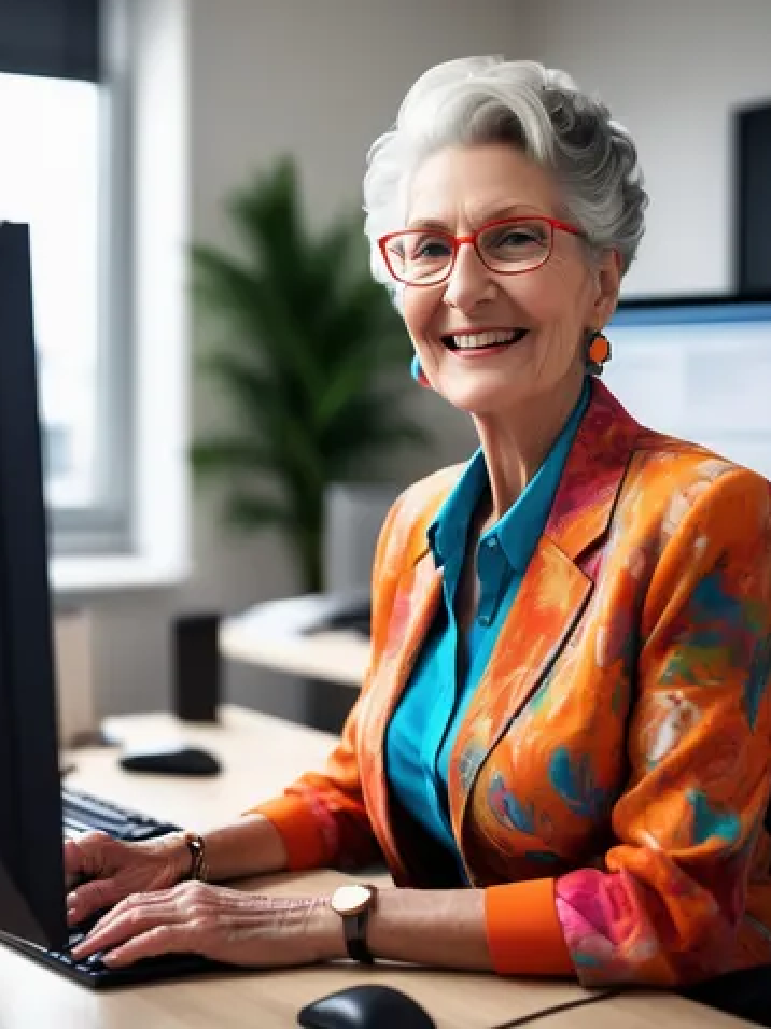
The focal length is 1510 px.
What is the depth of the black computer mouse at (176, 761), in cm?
187.4
